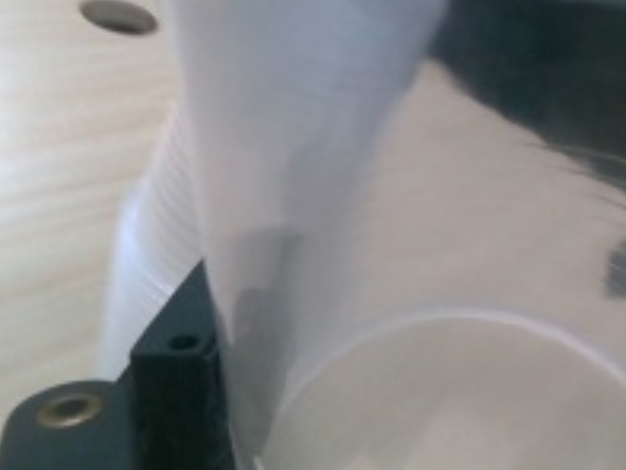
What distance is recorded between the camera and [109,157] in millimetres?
369

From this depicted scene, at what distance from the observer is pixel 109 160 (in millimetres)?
366

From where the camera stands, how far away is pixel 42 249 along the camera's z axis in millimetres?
310

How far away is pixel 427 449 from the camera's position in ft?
0.209

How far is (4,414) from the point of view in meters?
0.250

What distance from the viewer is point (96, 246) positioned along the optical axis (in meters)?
0.320

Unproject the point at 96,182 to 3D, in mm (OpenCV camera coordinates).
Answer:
(-103, -25, 351)

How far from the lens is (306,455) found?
67 millimetres

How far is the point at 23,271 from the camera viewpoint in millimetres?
298

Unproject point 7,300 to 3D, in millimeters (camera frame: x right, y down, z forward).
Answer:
(-116, 25, 285)

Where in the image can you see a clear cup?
[621, 246]
